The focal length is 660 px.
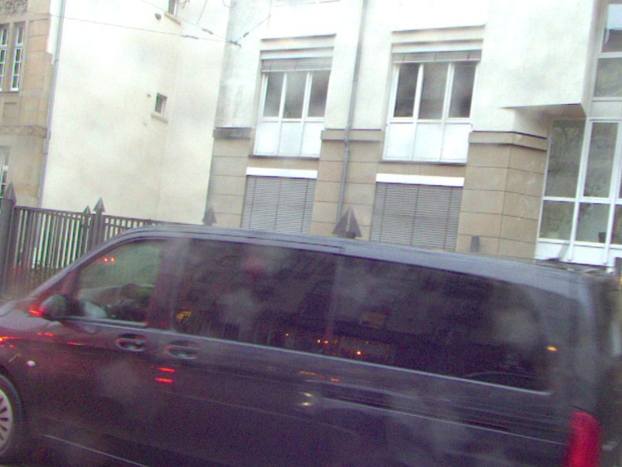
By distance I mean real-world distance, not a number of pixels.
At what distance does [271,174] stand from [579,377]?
14.6 meters

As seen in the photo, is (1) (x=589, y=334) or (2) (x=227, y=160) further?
(2) (x=227, y=160)

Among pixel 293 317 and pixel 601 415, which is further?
pixel 293 317

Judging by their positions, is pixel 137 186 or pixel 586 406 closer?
pixel 586 406

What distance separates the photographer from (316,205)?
53.7ft

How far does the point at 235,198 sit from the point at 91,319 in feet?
43.1

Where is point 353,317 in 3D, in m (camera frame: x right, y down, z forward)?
(0.23, 0.44, 3.56)

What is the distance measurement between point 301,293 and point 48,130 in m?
20.8

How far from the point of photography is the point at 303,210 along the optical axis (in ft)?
54.5

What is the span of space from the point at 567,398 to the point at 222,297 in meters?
2.03

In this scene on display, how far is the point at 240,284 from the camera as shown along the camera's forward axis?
3.74m

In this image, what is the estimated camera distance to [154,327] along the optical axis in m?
4.16

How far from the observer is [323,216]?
16.3 m

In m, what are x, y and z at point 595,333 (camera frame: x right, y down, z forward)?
(1.31, 0.44, 2.96)

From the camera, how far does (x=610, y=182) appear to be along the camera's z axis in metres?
14.7

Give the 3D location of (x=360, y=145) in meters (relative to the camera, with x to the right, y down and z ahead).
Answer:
(1.20, -2.00, 15.99)

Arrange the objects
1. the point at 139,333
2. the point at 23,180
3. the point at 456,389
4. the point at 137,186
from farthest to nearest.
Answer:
the point at 137,186 → the point at 23,180 → the point at 139,333 → the point at 456,389

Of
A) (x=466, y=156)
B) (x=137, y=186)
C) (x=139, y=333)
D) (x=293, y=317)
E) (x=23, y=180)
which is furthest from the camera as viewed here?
(x=137, y=186)

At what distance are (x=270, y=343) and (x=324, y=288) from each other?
433mm

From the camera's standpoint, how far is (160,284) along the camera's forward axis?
429cm

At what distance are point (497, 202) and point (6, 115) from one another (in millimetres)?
17024

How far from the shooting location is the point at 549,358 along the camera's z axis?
300cm

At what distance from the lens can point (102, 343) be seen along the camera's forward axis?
4256 millimetres
